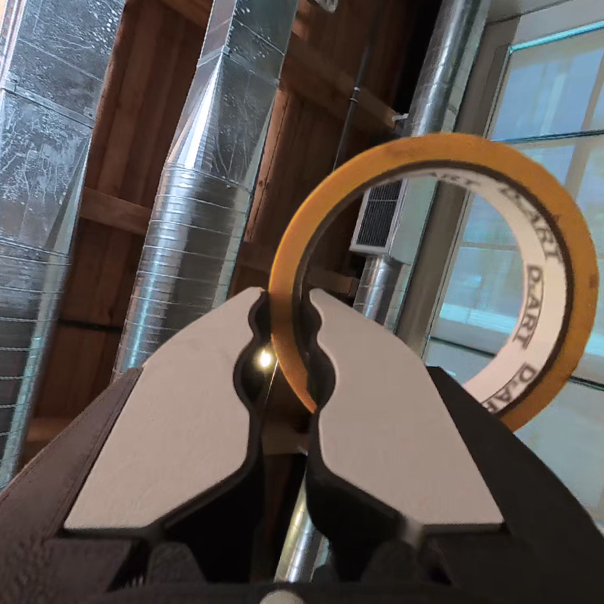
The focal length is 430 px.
Q1. From where this photo was taken, how far away is the tape roll seen at 579,234? Tell me briefly.
A1. The distance between the lens and the tape roll seen at 579,234 is 4.9 inches.

Q2. From where this photo was taken, how far away is the surface at 297,433? Tell me briefly.
A2. The distance between the lens and the surface at 297,433 is 130.9 inches.

Q3. From where this photo was taken, how far away is the surface at 472,440? Tell me briefly.
A3. The distance between the lens and the surface at 472,440 is 3.1 inches.

Q4. From where this photo was taken, how far away is the surface at 592,345? Tell me briefly.
A4. The distance between the lens and the surface at 592,345 is 103.8 inches.

